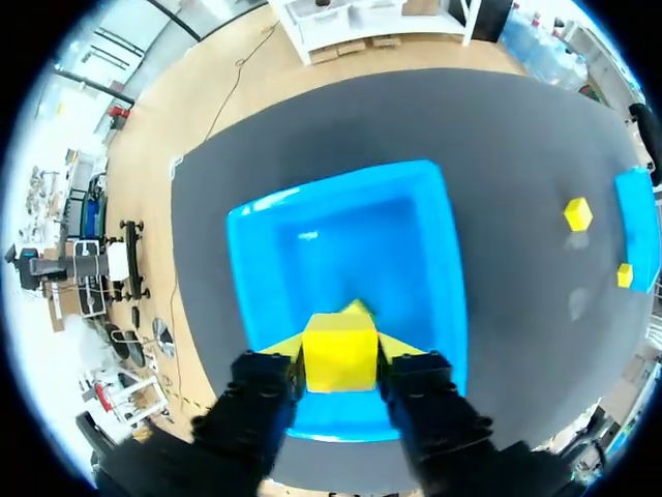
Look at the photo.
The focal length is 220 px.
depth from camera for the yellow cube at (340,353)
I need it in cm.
About 9.7 cm.
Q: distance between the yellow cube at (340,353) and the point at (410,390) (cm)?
About 4.0 cm.
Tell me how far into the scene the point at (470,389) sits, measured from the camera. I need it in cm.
About 19.1 cm.
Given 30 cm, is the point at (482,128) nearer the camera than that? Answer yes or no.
Yes.
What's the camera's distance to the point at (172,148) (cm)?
About 118.7 cm.
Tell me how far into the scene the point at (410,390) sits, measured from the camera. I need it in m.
About 0.068 m.
